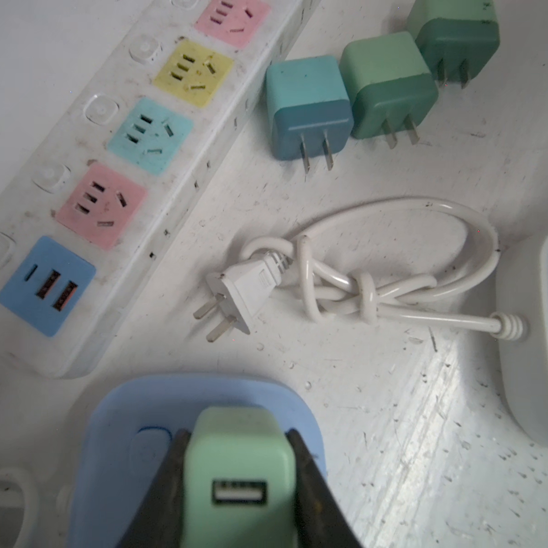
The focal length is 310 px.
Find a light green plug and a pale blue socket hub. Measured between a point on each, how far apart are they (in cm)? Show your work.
Light green plug: pixel (239, 461), depth ≈ 7.0 cm
Pale blue socket hub: pixel (42, 292), depth ≈ 13.9 cm
Difference in the image plane ≈ 9.4 cm
Depth difference = 13.9 - 7.0 = 6.9 cm
Distance = sqrt(difference in the image plane^2 + depth difference^2) = sqrt(9.4^2 + 6.9^2) = 11.7 cm
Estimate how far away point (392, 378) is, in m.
0.152
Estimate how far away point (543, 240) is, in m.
0.138
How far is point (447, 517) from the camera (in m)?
0.137
